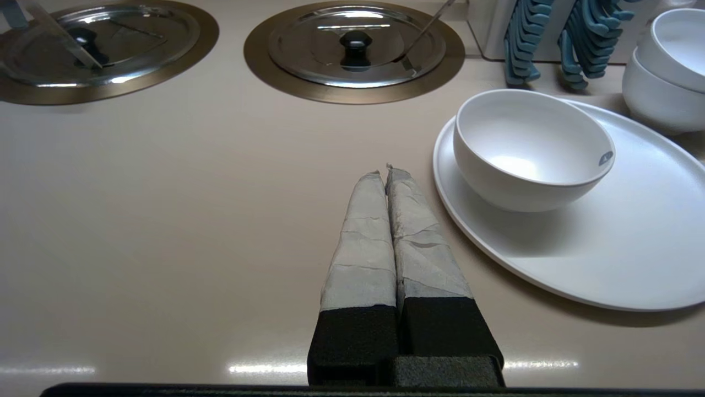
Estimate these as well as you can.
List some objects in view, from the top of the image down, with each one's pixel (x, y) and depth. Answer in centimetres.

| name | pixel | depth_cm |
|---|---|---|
| metal ladle | [44, 19] | 36.9 |
| metal pot lid | [138, 44] | 50.0 |
| metal pot lid | [351, 45] | 47.3 |
| white bowl | [673, 50] | 38.3 |
| white bowl | [659, 104] | 35.0 |
| white bowl | [519, 150] | 32.8 |
| white plate | [635, 241] | 28.9 |

